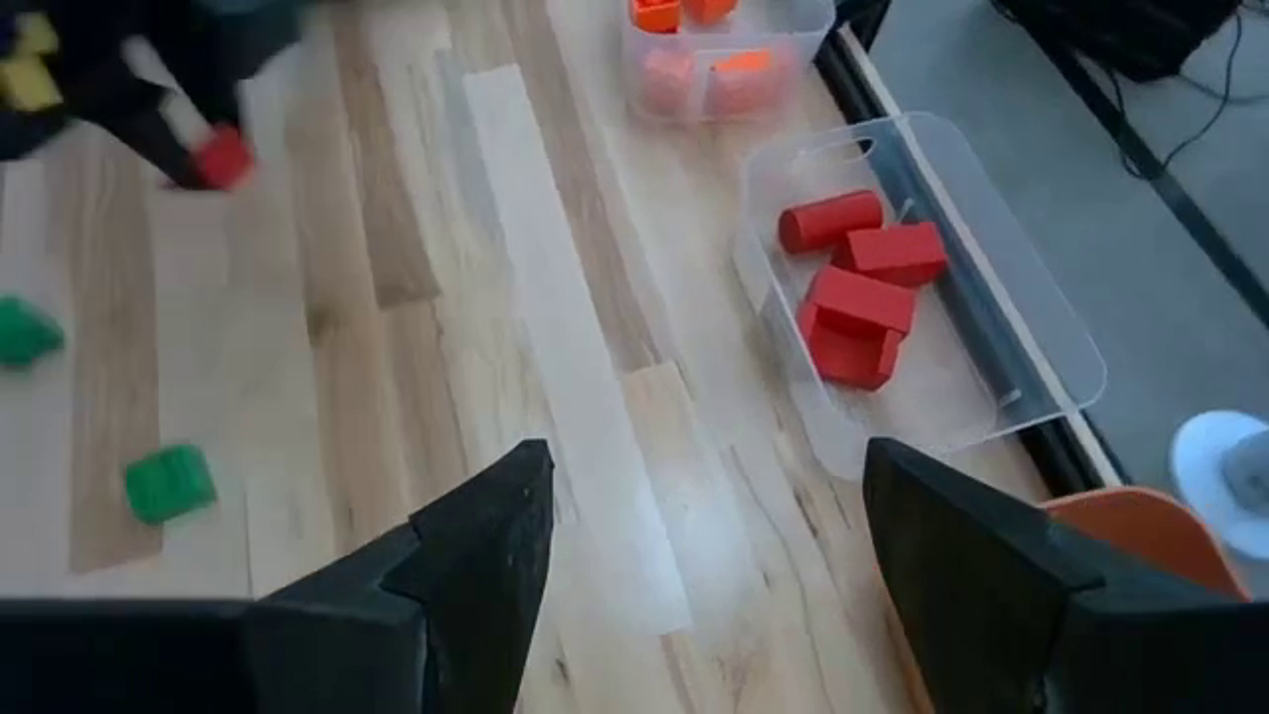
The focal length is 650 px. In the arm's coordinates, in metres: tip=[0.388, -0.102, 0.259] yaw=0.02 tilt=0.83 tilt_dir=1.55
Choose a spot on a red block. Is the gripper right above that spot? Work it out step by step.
Red block: pixel (893, 254)
Going straight down, the gripper lands at: (638, 620)
Error right in the picture ≈ 0.155 m
Error up in the picture ≈ 0.210 m
Picture right, in the arm's axes = (cos(yaw), sin(yaw)) = (cos(0.02), sin(0.02)) = (1.000, 0.020)
Picture up, in the arm's axes = (-sin(yaw), cos(yaw)) = (-0.020, 1.000)
Move = error right × picture right + error up × picture up = 0.155 × (1.000, 0.020) + 0.210 × (-0.020, 1.000) = (0.151, 0.213) m
Goal = tip + move = (0.388, -0.102) + (0.151, 0.213) = (0.539, 0.111) m
Distance to move = √(0.151² + 0.213²) = 0.261 m
Lined up (within 0.02 m)? 0.261 ≥ 0.02, so no
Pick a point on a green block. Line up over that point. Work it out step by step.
Green block: pixel (169, 486)
Going straight down, the gripper lands at: (638, 620)
Error right in the picture ≈ -0.249 m
Error up in the picture ≈ 0.059 m
Picture right, in the arm's axes = (cos(yaw), sin(yaw)) = (cos(0.02), sin(0.02)) = (1.000, 0.020)
Picture up, in the arm's axes = (-sin(yaw), cos(yaw)) = (-0.020, 1.000)
Move = error right × picture right + error up × picture up = -0.249 × (1.000, 0.020) + 0.059 × (-0.020, 1.000) = (-0.250, 0.054) m
Goal = tip + move = (0.388, -0.102) + (-0.250, 0.054) = (0.138, -0.048) m
Distance to move = √((-0.250)² + 0.054²) = 0.256 m
Lined up before the move (within 0.02 m)? 0.256 ≥ 0.02, so no
